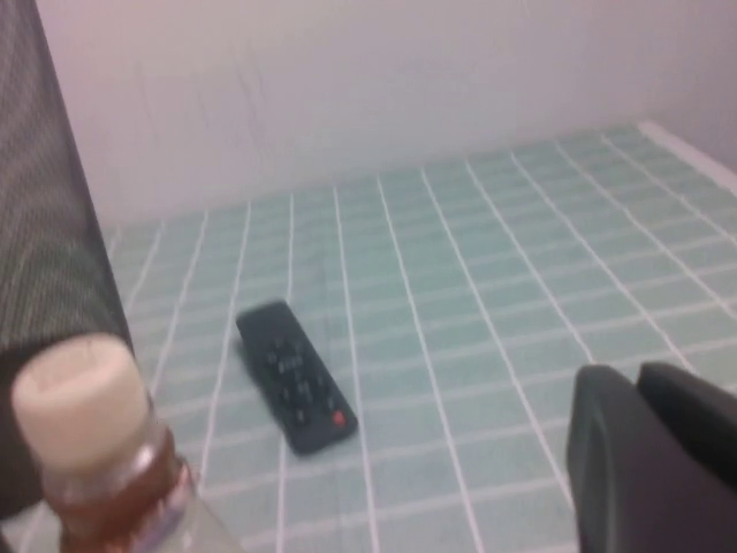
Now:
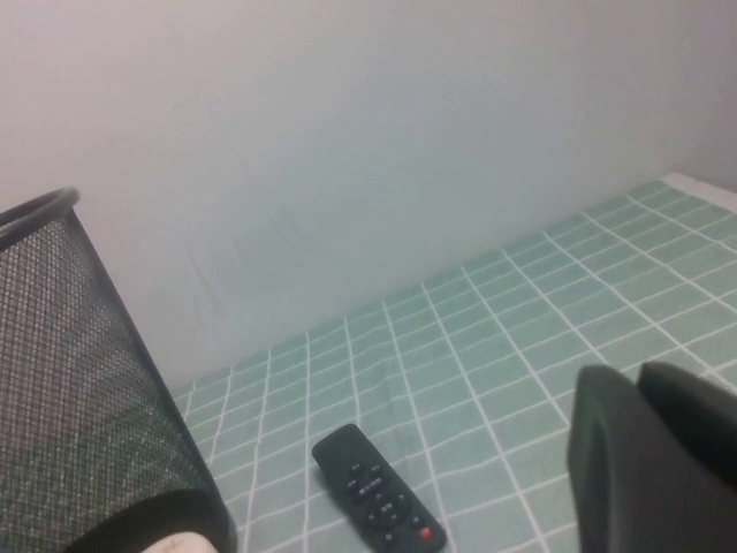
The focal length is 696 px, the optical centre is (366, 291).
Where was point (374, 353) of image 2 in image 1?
[317, 238]
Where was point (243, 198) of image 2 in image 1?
[208, 42]
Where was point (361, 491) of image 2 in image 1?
[280, 368]
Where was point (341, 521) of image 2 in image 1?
[254, 393]
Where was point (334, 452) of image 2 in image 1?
[258, 324]
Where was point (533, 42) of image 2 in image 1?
out of view
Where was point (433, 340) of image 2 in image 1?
[379, 237]
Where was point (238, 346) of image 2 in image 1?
[174, 202]
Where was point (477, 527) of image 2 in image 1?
[390, 422]
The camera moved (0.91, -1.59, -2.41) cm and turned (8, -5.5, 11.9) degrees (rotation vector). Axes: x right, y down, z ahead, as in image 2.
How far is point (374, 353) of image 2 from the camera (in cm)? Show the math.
Same point in image 1: (317, 238)
Lens distortion: small
Corrected for the turn = (317, 238) rotated by (-8, 5.5, -11.9) degrees = (384, 339)
Disparity in y = 339 − 353 = -14 px
Pixels from centre = 339 − 291 = 48 px
Depth = (focal length × move down − pixels from centre × move ahead) / disparity = (696 × (-1.59) − 48 × (-2.41)) / (-14) = (-1106.64 − (-115.68)) / (-14) = -990.96 / (-14) = 70.8 cm
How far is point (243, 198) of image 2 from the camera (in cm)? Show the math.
Same point in image 1: (208, 42)
Lens distortion: small
Corrected for the turn = (208, 42) rotated by (-8, 5.5, -11.9) degrees = (246, 179)
Disparity in y = 179 − 198 = -19 px
Pixels from centre = 179 − 291 = -112 px
Depth = (focal length × move down − pixels from centre × move ahead) / disparity = (696 × (-1.59) − (-112) × (-2.41)) / (-19) = (-1106.64 − 269.92) / (-19) = -1376.56 / (-19) = 72.5 cm
